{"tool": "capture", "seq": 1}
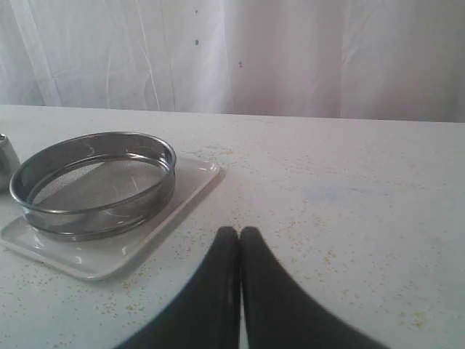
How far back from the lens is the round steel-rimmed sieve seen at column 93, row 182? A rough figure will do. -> 54 centimeters.
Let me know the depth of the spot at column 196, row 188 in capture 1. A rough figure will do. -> 51 centimeters.
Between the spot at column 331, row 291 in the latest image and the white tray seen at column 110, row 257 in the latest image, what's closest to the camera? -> The spot at column 331, row 291 in the latest image.
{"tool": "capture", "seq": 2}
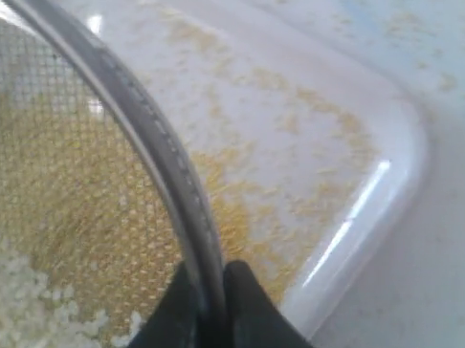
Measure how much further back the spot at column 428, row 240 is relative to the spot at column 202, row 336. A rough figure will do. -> 9 centimeters.
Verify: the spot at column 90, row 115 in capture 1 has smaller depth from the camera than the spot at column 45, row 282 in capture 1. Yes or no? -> No.
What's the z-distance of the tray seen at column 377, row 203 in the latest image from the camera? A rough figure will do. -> 19 centimeters.
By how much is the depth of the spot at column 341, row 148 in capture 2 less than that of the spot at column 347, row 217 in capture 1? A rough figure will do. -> 25 centimeters.
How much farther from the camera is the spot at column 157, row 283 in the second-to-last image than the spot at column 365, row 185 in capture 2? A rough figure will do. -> 17 centimeters.
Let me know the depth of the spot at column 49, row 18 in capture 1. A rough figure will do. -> 89 centimeters.
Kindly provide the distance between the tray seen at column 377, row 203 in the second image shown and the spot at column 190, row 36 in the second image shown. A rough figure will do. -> 10 centimeters.
